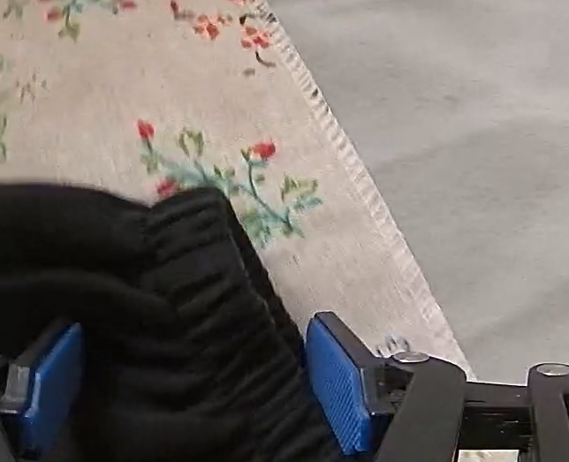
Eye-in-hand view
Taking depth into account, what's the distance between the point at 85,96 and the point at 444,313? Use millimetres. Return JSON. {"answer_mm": 113}
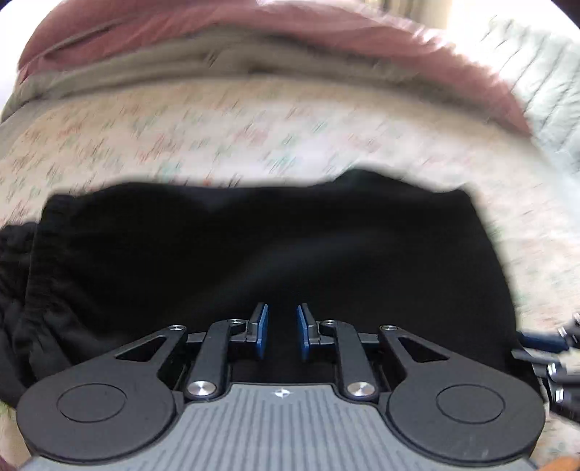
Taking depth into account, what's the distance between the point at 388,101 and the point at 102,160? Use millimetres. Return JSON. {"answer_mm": 513}
